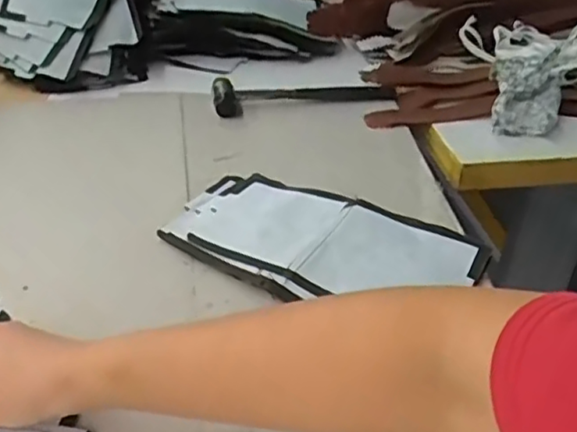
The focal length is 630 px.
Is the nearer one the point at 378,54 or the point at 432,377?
the point at 432,377

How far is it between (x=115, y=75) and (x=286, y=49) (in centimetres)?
25.1

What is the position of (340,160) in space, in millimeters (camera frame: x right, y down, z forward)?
(60, -64, 717)

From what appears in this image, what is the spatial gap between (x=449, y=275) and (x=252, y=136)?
1.050 feet

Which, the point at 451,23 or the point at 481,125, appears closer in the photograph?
the point at 481,125

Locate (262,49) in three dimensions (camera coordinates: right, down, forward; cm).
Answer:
(-3.8, -24.7, 92.9)

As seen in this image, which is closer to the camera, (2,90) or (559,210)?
(2,90)

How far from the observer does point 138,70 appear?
892 mm

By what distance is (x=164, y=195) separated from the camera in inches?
25.23

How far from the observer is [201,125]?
2.532 feet

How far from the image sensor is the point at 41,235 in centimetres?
57.8

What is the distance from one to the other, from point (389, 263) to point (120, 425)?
25.3 cm

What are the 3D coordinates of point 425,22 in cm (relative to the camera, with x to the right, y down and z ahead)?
(19.5, -27.6, 89.6)

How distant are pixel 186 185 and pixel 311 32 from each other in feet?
1.421

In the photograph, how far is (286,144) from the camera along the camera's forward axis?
744 millimetres

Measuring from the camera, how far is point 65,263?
54.6cm

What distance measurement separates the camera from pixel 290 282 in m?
0.508

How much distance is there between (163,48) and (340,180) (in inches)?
15.34

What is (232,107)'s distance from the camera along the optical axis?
79.0 centimetres

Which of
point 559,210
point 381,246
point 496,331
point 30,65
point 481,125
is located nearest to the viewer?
point 496,331

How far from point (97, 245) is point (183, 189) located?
114 mm

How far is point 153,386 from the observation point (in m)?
0.338

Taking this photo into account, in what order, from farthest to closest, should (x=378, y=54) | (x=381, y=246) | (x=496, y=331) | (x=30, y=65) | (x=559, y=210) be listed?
(x=559, y=210) → (x=378, y=54) → (x=30, y=65) → (x=381, y=246) → (x=496, y=331)
